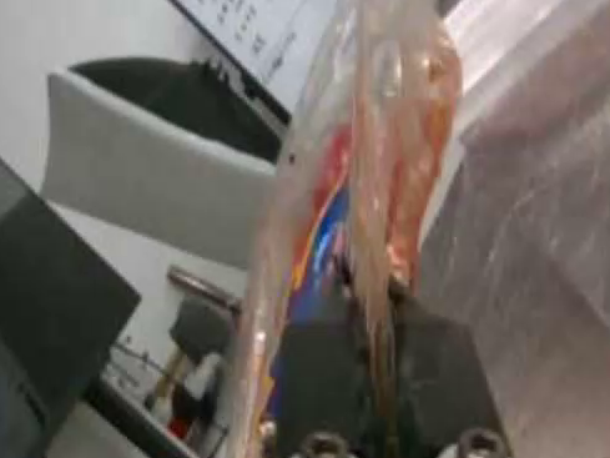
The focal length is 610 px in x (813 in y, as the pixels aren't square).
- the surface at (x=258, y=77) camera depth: 9 ft
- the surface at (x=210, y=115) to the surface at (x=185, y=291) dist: 4 ft
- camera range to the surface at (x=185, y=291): 9 ft
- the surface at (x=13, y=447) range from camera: 2 ft
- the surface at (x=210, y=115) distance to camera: 5 ft
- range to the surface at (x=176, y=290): 9 ft
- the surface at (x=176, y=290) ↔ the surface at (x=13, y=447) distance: 7 ft
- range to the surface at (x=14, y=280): 3 ft
